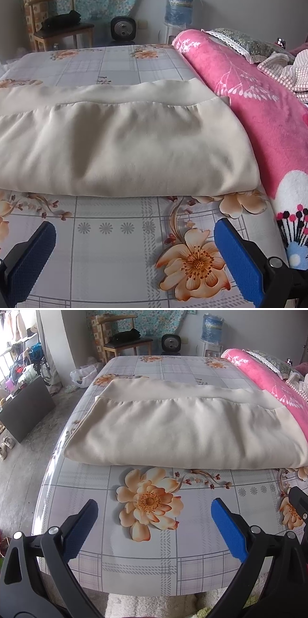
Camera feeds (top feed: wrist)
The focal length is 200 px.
depth from camera for point (x=9, y=55)
a: 21.5 inches
b: 47.2 inches
b
The large cream garment at (x=100, y=146) is how far from the camera?
a: 9.0 inches
b: 29.6 inches
c: 19.9 inches
d: 13.3 inches
a
what depth is the flowered table cover at (x=116, y=280) at
a: 6.3 inches
b: 13.5 inches
a
